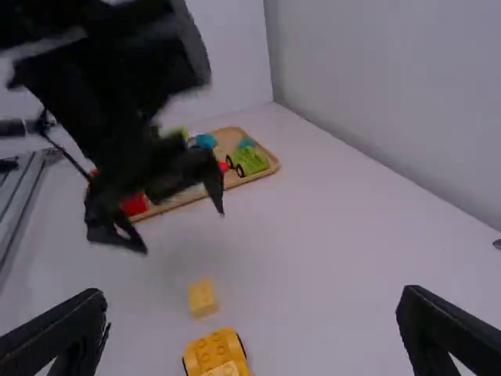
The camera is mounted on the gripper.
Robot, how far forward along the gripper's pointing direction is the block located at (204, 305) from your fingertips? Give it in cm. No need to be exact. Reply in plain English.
Moving straight along its axis, the tool tip reaches the level of the block located at (204, 305) after 19 cm.

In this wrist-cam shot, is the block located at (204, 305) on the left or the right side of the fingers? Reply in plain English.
Relative to the gripper, the block located at (204, 305) is on the left.

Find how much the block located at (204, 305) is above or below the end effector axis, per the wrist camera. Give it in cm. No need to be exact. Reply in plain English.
In the tool frame, the block located at (204, 305)'s up/down displacement from the approach line is 20 cm down.

